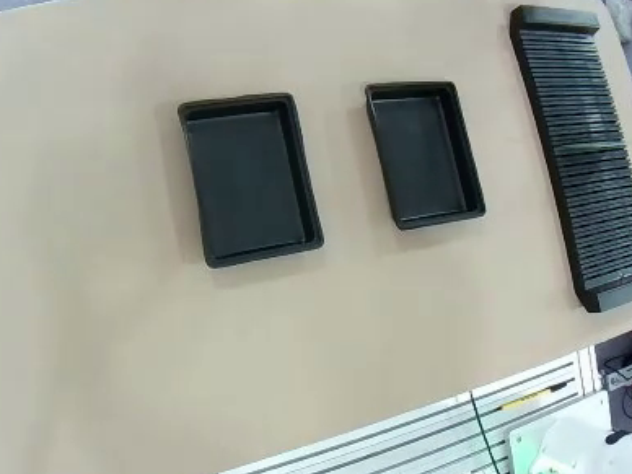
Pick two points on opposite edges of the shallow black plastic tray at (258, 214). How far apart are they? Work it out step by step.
Physical size ≈ 13.0 cm
Opposite edges: (195, 186), (305, 166)
Apparent size = √((305 - 195)² + (186 - 166)²) = 112 px
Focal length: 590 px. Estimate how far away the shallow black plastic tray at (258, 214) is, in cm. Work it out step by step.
Depth = focal length · physical size / apparent size = 590 · 13.0 / 112 = 68.5 cm
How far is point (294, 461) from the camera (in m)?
0.834
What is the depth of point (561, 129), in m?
0.806
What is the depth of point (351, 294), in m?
0.714
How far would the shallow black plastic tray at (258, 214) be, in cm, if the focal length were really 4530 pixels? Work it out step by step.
Depth = focal length · physical size / apparent size = 4530 · 13.0 / 112 = 525.8 cm
